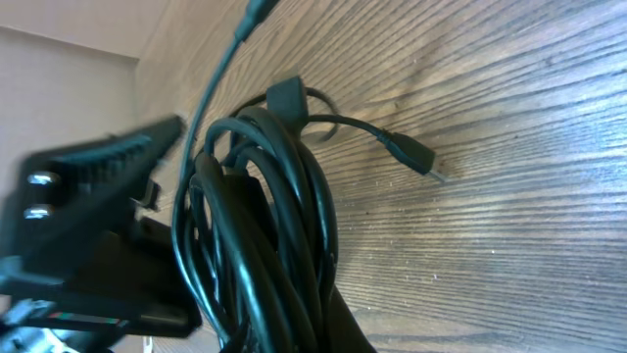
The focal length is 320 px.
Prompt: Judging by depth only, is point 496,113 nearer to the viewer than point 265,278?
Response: no

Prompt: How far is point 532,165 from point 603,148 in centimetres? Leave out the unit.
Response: 2.9

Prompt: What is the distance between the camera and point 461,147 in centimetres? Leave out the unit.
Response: 19.7

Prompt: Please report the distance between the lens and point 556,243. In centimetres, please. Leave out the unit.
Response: 16.1

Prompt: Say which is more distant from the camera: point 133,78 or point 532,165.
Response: point 133,78

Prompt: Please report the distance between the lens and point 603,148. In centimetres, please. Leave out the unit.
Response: 14.7

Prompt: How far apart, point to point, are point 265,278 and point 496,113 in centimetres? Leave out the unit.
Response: 17.3

